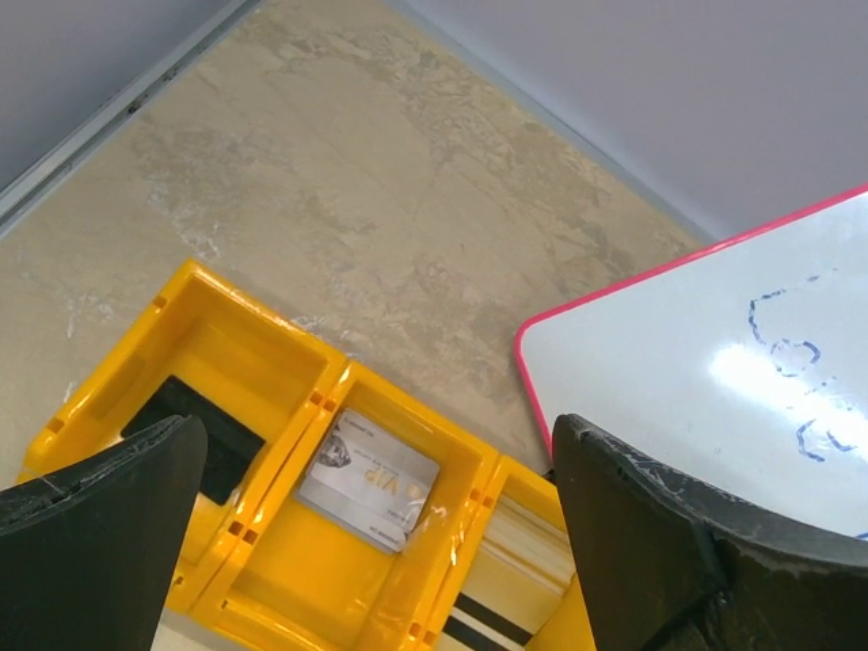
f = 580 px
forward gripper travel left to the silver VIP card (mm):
125
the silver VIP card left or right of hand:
left
